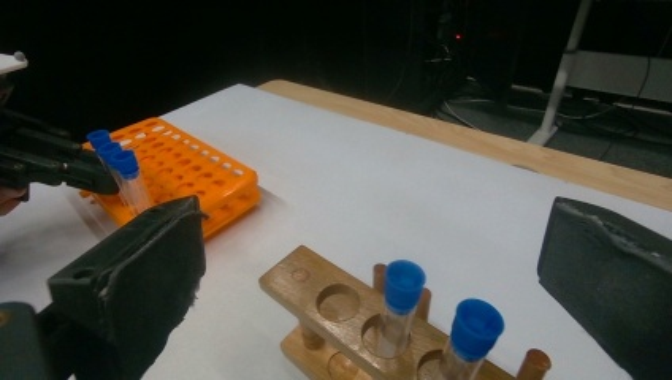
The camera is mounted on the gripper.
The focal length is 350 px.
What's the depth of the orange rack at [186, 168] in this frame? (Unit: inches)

14.5 in or so.

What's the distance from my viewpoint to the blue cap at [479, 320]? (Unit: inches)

I'd say 4.9 in.

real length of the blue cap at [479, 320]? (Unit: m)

Probably 0.021 m.

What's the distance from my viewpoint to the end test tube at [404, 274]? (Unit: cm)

The camera is 14.2 cm from the end test tube at [404, 274].

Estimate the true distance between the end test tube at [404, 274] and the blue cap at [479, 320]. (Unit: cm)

Around 3.2 cm, point to point.

